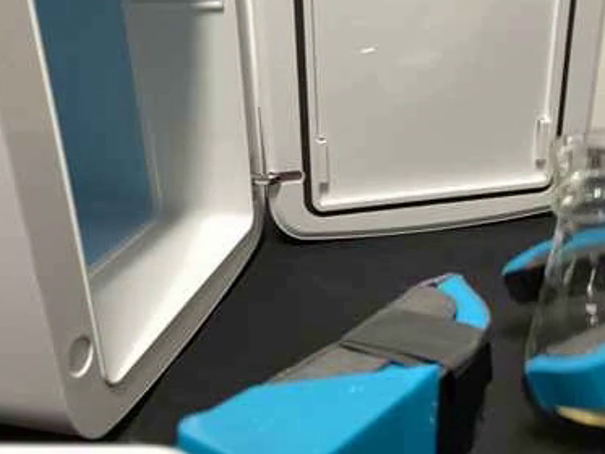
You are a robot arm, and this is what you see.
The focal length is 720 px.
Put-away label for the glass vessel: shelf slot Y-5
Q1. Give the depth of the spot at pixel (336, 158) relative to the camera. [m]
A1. 0.544

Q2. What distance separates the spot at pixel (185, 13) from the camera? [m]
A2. 0.490

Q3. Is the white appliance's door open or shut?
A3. The door is open.

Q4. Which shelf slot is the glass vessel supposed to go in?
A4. The glass vessel should go in shelf slot Y-5.

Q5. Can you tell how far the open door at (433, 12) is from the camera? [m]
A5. 0.512

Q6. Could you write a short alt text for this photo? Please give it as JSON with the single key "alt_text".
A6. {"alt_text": "A small white appliance on a black surface, with blue and grey gripper fingers and a clear glass vessel in front of it."}

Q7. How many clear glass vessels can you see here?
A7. There is one clear glass vessel, at the right edge.

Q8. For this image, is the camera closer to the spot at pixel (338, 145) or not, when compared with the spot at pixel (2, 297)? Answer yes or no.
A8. No

